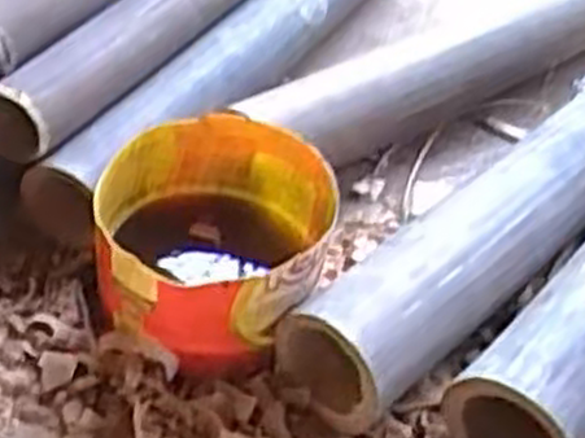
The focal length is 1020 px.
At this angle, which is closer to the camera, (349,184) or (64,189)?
(64,189)

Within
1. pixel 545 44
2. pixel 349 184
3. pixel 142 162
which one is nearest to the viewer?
pixel 142 162

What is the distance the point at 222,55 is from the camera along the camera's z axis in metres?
0.788

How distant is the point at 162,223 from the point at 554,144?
276mm

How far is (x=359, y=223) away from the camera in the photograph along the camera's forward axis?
75.8 centimetres

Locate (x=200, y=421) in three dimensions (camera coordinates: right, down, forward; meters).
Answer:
(-0.054, 0.118, 0.602)

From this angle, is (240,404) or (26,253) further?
(26,253)

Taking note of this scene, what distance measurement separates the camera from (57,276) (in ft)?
2.208

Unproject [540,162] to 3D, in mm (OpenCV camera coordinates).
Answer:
(165, -39, 704)

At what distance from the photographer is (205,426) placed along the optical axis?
0.601m

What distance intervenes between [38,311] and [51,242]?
69 millimetres

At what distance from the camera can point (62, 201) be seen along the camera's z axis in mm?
679

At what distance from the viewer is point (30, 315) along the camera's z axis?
0.650 metres

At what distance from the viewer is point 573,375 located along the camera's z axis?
0.587 meters

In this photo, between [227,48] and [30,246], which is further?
[227,48]

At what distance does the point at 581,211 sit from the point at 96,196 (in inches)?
12.72

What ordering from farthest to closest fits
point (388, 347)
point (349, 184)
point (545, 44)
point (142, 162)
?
1. point (545, 44)
2. point (349, 184)
3. point (142, 162)
4. point (388, 347)

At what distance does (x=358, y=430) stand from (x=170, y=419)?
10.9 cm

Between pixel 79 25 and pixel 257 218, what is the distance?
0.191m

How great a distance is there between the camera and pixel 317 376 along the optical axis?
62.6 centimetres

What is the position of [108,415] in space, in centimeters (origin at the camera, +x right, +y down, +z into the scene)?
(-10.9, 11.5, 60.2)

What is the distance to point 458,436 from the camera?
621 mm
